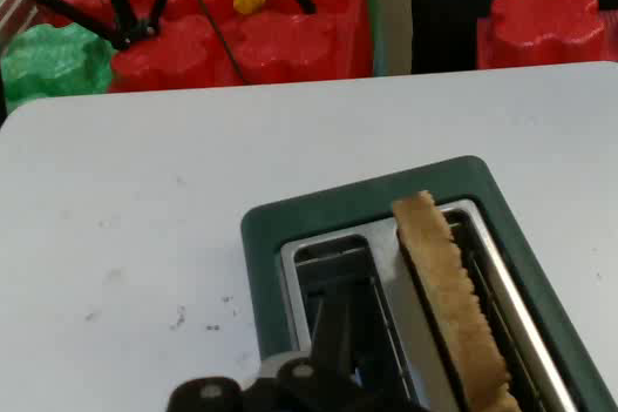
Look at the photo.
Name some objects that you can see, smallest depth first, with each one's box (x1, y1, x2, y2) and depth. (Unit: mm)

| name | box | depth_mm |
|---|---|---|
| red toy block | [109, 15, 240, 92] | 849 |
| green toy block | [1, 23, 115, 112] | 870 |

